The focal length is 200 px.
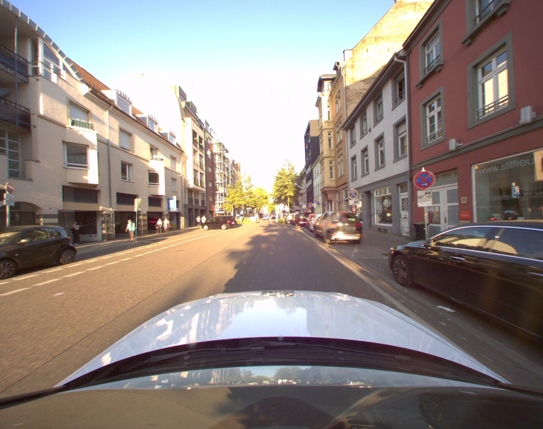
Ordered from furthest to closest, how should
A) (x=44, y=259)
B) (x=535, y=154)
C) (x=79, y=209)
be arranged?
1. (x=79, y=209)
2. (x=44, y=259)
3. (x=535, y=154)

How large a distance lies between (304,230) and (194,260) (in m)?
12.8

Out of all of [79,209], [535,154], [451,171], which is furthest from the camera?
[79,209]

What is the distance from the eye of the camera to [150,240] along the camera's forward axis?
52.8 ft

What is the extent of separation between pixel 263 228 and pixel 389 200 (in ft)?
41.0

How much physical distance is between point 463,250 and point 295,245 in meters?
7.27

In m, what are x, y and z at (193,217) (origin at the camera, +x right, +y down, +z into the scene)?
(-12.57, 0.70, 31.23)

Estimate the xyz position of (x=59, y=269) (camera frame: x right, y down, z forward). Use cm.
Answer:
(-749, 194, 705)

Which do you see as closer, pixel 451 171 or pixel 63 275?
pixel 63 275

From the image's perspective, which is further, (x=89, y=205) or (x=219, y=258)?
(x=89, y=205)

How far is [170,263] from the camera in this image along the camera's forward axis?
22.6 ft

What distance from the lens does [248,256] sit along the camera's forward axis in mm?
7710

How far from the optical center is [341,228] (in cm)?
984

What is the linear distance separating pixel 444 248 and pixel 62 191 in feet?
59.7

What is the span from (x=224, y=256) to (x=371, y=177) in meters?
12.4

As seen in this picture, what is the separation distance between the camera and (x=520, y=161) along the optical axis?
5.86m

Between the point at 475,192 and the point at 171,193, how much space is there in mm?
26673

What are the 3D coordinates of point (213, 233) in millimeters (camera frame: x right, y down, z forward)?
(-5974, 1918, 19593)

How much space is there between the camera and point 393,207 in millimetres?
12323

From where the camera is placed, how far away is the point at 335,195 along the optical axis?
80.9 ft

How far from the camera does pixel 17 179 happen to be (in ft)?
33.5

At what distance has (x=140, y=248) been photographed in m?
11.9
